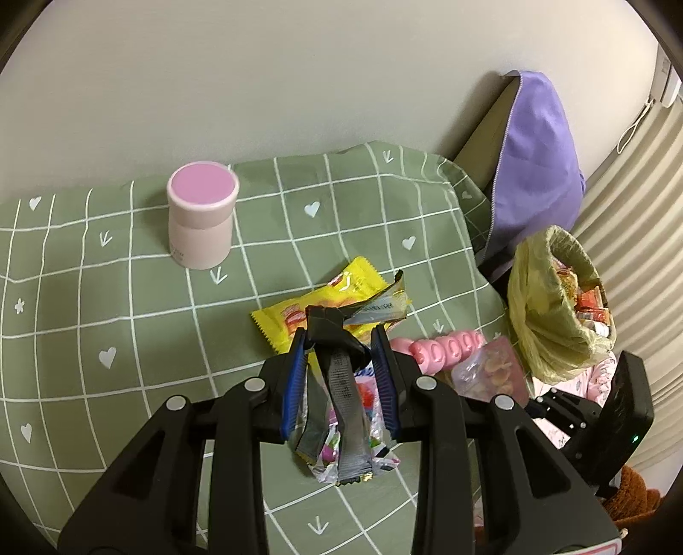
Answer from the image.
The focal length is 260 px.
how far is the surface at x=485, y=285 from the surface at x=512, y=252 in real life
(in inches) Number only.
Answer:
6.5
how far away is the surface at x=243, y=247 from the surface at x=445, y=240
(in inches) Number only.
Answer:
8.4
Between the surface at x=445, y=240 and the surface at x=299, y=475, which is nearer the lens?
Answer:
surface at x=299, y=475
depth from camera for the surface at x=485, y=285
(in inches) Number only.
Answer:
11.0
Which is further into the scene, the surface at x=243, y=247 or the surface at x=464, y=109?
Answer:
surface at x=464, y=109
